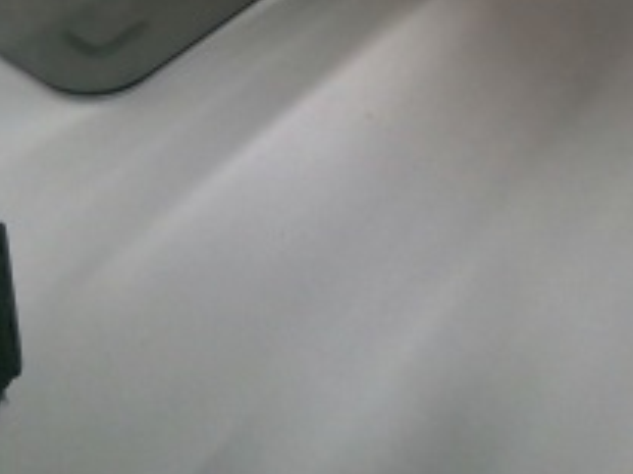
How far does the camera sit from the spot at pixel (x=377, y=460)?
5.6 in or so.

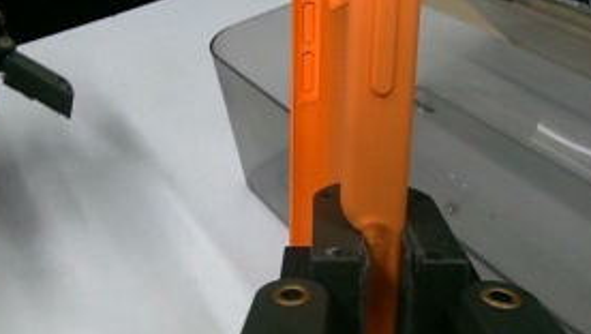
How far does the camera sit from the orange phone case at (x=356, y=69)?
2.9 in or so.

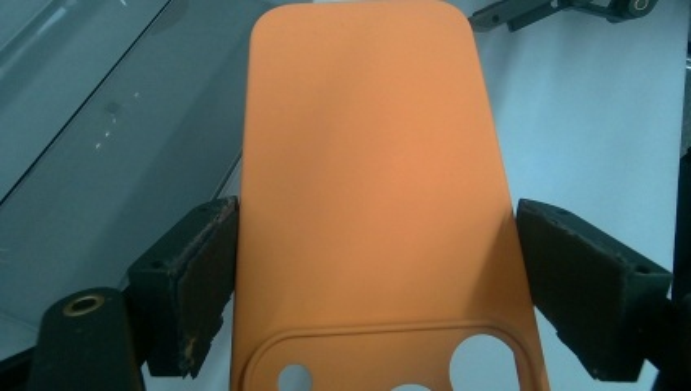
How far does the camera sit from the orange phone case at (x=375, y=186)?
3.5 in or so.

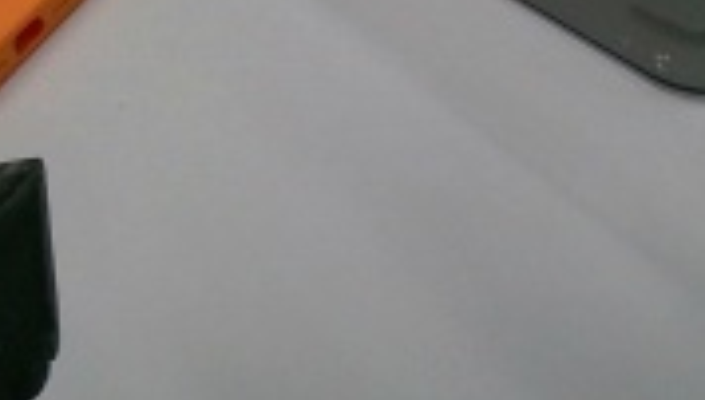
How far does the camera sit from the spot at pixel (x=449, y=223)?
7.6 in or so.

